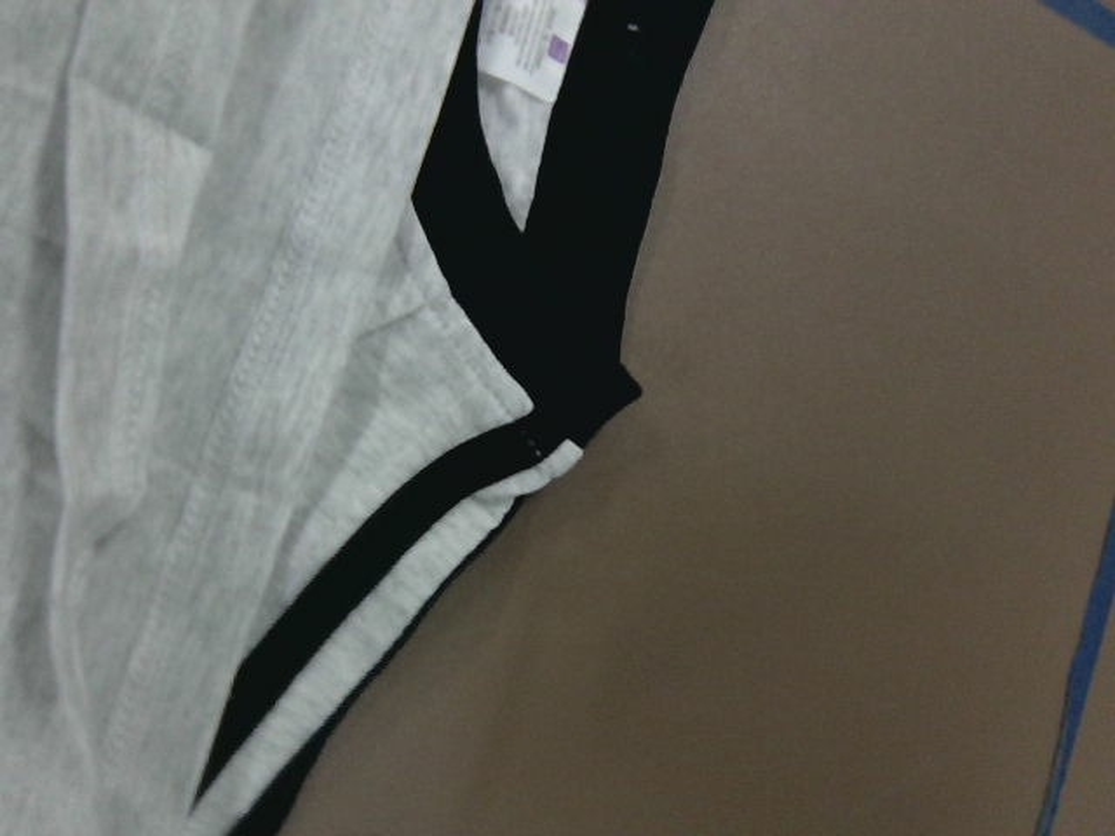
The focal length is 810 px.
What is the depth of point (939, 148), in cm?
22.8
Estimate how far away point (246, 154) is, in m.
0.172
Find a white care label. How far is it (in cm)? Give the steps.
Position in the image: (528, 35)
Endpoints: (480, 42), (570, 51)
Size in pixels = sqrt((570 - 480)^2 + (51 - 42)^2) = 90 px
Actual size ≈ 2.2 cm
Distance from the camera = focal length * actual size / size in pixels = 810 * 2.2 / 90 = 19.8 cm
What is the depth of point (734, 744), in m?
0.215
